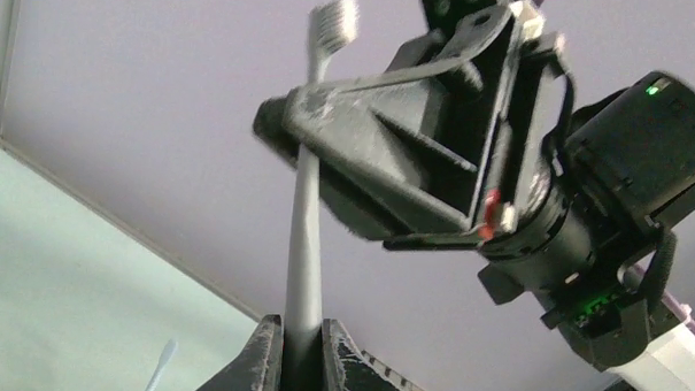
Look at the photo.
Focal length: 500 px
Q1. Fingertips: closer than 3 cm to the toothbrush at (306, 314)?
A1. yes

